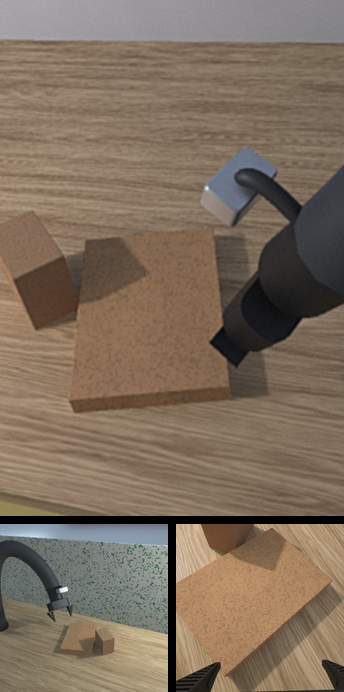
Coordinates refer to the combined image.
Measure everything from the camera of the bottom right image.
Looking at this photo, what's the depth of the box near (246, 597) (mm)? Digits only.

220

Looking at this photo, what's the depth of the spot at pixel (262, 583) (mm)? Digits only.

230

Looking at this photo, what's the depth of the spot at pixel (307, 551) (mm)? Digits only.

291

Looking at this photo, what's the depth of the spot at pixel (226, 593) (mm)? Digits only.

221

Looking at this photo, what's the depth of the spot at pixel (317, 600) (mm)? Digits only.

250

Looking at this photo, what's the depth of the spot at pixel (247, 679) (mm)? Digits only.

200

